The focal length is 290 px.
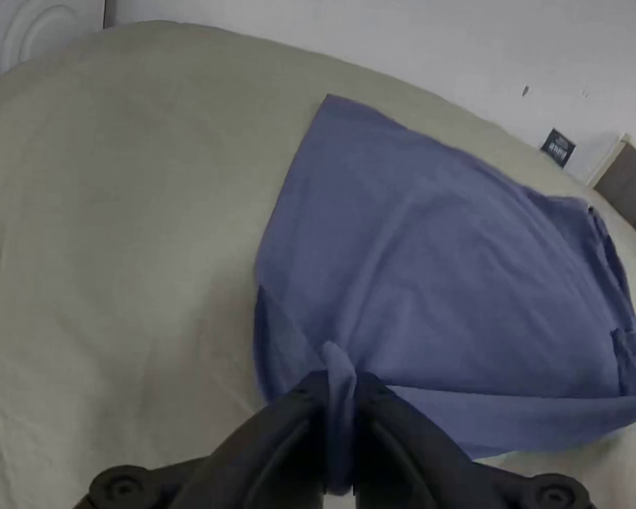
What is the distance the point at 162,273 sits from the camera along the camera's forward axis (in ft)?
0.610

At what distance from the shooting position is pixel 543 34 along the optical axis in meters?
0.635

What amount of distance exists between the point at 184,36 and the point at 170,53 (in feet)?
0.773

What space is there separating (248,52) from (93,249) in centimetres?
64.7

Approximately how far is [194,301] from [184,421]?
76 millimetres

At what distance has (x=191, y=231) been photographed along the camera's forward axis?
0.700 feet

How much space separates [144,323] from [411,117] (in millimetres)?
581

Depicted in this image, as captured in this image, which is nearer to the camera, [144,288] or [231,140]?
[144,288]

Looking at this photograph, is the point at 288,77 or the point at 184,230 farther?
the point at 288,77

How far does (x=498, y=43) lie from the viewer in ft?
2.356

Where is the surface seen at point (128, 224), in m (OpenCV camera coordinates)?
(-0.150, -0.024, 0.202)

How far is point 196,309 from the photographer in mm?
179

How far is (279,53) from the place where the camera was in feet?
2.211

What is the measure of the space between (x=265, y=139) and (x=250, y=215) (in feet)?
0.423

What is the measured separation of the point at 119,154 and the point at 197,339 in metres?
0.216

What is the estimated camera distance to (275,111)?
37.9cm

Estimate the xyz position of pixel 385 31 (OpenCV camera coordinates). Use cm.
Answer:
(20.9, -74.2, 77.4)

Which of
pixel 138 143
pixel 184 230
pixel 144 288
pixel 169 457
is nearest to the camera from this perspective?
pixel 169 457

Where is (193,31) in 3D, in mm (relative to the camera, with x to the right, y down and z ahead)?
(-419, -714, 716)

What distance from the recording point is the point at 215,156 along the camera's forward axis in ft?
0.914

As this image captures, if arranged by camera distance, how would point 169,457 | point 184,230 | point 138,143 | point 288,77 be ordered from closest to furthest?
point 169,457, point 184,230, point 138,143, point 288,77

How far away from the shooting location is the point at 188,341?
166 mm
